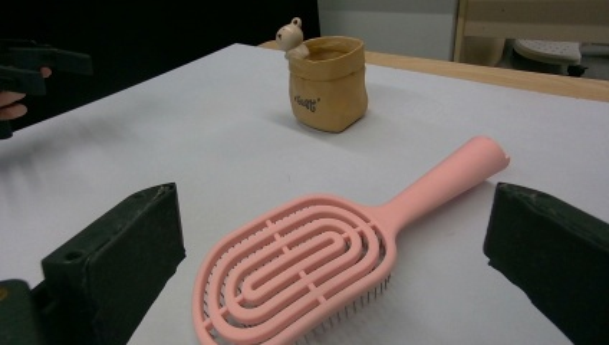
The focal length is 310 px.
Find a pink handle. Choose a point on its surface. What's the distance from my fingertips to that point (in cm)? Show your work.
Where the fingertips would meet: at (328, 190), depth ~ 11.2 cm
Pink handle: at (479, 160), depth ~ 20.9 cm
Ahead = object depth - fingertip depth = 20.9 - 11.2 = 9.7 cm
Right of the fingertips ~ 10.9 cm
Down from the fingertips ~ -1.4 cm
Distance = sqrt(ahead**2 + right**2 + down**2) = sqrt(9.7**2 + 10.9**2 + (-1.4)**2) = 14.7 cm
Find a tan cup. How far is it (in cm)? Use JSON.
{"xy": [328, 97], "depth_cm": 29.8}
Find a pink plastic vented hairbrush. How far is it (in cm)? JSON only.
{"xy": [290, 268], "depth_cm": 15.9}
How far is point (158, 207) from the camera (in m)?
0.077
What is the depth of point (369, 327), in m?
0.164
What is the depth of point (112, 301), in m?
0.063
